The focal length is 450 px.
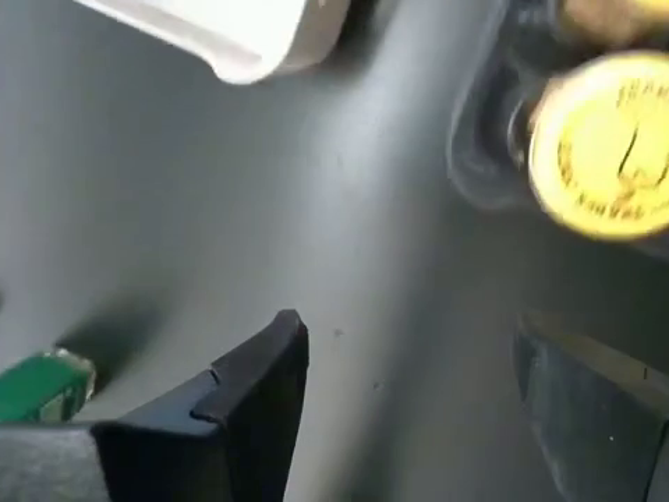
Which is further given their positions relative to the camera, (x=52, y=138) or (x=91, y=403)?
(x=91, y=403)

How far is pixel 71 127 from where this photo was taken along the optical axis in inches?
11.85

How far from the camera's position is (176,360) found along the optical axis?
1.101ft

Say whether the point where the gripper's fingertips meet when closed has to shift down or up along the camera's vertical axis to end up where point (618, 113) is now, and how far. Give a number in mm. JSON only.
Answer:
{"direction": "up", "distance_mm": 60}

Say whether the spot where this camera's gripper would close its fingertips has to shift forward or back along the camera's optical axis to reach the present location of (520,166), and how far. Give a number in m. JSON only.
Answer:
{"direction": "forward", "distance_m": 0.126}

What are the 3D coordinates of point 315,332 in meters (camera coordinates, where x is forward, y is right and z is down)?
(0.298, -0.012, 0.054)

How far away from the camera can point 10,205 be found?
332 mm

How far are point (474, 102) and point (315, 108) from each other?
0.289 ft

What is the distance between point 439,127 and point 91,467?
23.4cm

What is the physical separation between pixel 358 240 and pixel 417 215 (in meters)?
0.039

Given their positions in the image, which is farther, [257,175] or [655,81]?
[257,175]

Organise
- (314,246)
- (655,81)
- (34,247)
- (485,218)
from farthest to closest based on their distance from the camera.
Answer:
(34,247) > (314,246) > (485,218) > (655,81)

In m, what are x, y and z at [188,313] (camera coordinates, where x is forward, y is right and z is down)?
(0.321, -0.101, 0.043)

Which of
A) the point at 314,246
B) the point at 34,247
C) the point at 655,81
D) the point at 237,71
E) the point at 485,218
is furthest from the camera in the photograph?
the point at 34,247

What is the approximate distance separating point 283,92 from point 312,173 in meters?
0.048

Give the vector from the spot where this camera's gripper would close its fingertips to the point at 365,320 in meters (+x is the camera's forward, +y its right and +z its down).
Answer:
(0.176, 0.002, 0.023)

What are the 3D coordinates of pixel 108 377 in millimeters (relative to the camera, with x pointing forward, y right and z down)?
(356, -173, 97)

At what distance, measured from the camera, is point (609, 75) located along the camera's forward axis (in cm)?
12.3

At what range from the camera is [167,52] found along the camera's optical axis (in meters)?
0.269

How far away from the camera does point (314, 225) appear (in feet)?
0.913

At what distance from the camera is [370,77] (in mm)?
246

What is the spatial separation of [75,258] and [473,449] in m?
0.305

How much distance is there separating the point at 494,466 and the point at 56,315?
0.335 meters

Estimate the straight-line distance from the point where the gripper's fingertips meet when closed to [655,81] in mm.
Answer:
98

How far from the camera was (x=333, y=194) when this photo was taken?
26.9 centimetres

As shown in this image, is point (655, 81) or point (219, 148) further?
point (219, 148)

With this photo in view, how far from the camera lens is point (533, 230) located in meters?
0.241
